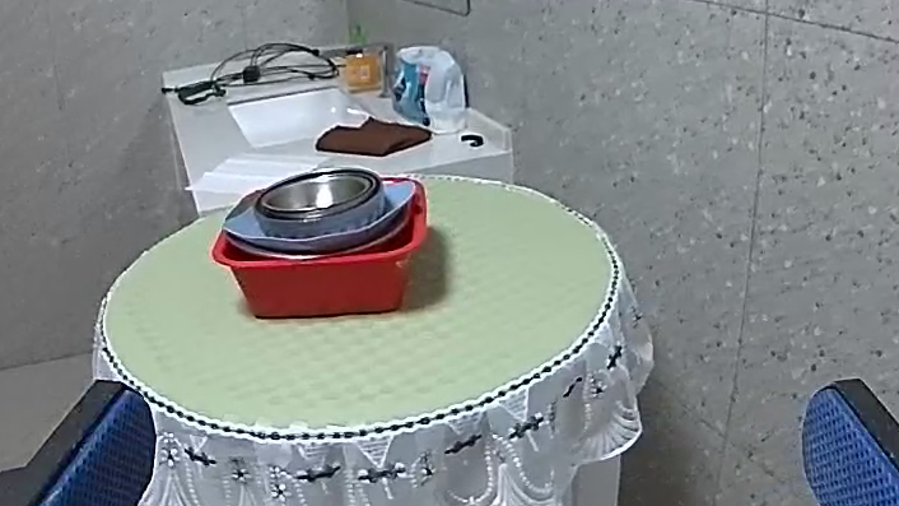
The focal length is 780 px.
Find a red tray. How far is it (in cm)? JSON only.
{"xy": [338, 284], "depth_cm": 75.5}
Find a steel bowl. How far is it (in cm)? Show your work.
Location: (316, 203)
Edges: (253, 211), (382, 195)
Size in pixels = √((382 - 253)² + (211 - 195)²) = 130 px
Real size ≈ 13.3 cm
Depth = focal length · real size / size in pixels = 780 · 13.3 / 130 = 79.8 cm
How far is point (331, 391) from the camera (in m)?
0.656
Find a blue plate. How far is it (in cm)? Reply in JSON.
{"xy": [246, 232], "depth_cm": 77.0}
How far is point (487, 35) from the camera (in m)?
1.493
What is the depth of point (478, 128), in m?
1.561
